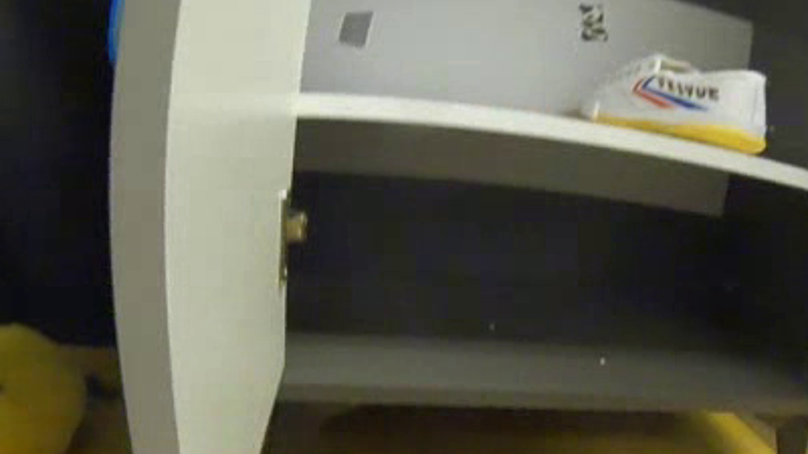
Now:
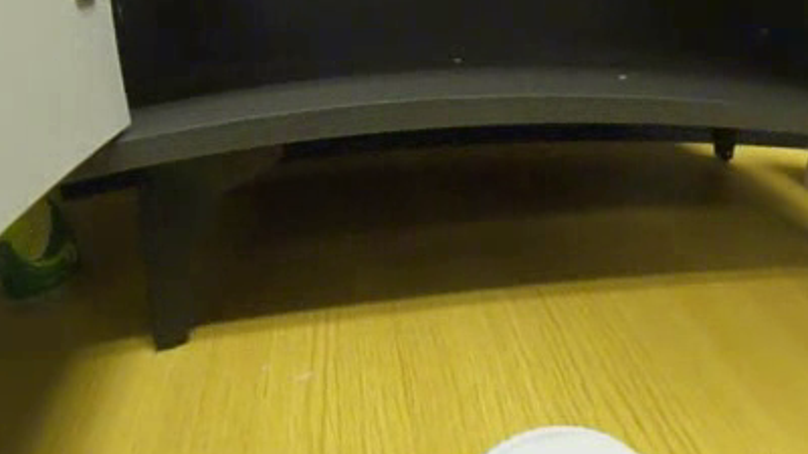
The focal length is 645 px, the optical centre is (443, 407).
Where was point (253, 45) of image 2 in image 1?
[342, 271]
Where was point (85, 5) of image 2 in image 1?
[279, 289]
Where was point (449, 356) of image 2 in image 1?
out of view
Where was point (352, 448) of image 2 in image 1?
out of view
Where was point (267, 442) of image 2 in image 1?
out of view
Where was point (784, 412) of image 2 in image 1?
out of view
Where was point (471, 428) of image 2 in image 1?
out of view
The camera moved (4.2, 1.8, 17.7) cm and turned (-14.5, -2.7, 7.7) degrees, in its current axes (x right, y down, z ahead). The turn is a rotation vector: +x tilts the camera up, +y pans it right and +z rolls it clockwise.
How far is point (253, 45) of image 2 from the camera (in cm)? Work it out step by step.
In image 1: (342, 271)
Lens distortion: too large to triangulate
Estimated depth ≈ 41.6 cm
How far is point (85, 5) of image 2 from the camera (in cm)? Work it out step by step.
In image 1: (279, 289)
Lens distortion: too large to triangulate
Estimated depth ≈ 17.8 cm
